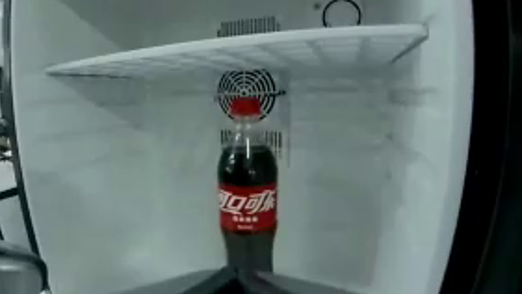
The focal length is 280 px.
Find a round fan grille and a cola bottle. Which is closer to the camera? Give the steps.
Round fan grille: at (255, 82), depth ~ 35.6 cm
Cola bottle: at (247, 168), depth ~ 26.1 cm
Comparison: 26.1 < 35.6
Closer to the camera: cola bottle
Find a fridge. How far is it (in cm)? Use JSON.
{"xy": [470, 6], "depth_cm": 10.5}
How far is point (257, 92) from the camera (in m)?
0.36
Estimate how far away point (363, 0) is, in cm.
29.4
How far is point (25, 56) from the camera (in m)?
0.25
